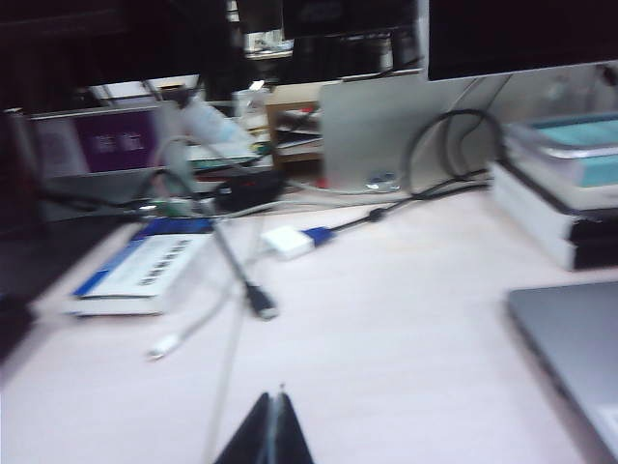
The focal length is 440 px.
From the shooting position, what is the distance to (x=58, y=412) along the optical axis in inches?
12.95

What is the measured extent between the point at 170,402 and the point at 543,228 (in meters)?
0.401

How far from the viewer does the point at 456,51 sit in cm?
42.6

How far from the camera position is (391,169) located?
660 millimetres

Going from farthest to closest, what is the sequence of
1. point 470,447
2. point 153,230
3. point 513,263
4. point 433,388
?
1. point 153,230
2. point 513,263
3. point 433,388
4. point 470,447

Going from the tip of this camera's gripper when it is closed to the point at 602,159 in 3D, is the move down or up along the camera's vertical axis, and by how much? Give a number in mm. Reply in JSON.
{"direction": "up", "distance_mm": 108}

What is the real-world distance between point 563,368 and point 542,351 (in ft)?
0.065

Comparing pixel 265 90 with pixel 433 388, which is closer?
pixel 433 388

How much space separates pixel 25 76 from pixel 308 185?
41.4cm

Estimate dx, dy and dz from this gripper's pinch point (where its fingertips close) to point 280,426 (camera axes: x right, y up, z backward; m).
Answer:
(0.002, 0.001, 0.010)

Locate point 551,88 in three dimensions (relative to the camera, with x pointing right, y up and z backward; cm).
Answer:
(30.6, 18.9, -57.5)

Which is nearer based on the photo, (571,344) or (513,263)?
(571,344)

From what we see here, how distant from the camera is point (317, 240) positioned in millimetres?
519

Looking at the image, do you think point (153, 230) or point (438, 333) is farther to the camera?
point (153, 230)

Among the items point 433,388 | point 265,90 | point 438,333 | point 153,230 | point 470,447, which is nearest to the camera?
point 470,447

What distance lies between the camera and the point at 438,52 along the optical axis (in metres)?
0.426

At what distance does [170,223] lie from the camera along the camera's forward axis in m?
0.577

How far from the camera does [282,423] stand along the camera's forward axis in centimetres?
8.5

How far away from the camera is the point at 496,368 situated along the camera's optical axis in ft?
1.062

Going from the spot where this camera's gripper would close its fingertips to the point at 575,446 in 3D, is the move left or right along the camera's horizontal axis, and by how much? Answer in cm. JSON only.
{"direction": "right", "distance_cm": 16.4}

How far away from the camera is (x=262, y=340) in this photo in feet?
1.245

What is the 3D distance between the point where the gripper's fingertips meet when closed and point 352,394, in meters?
0.236

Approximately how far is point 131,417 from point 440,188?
49.2 centimetres

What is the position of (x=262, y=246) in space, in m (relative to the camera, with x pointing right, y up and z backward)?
(-0.068, -0.016, -0.543)

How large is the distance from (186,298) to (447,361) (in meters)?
0.264

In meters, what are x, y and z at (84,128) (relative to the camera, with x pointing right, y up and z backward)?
(-0.319, 0.144, -0.605)

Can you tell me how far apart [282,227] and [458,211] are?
23.1cm
